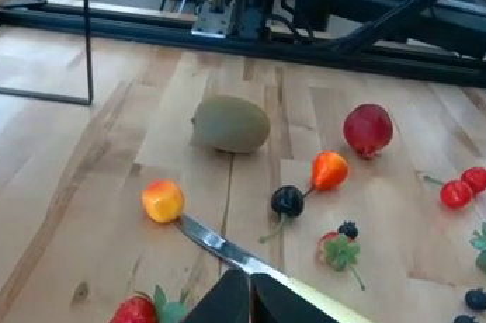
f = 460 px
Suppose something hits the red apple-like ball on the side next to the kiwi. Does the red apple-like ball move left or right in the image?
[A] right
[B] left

A

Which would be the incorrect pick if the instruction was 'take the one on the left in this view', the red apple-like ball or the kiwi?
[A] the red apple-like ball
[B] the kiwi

A

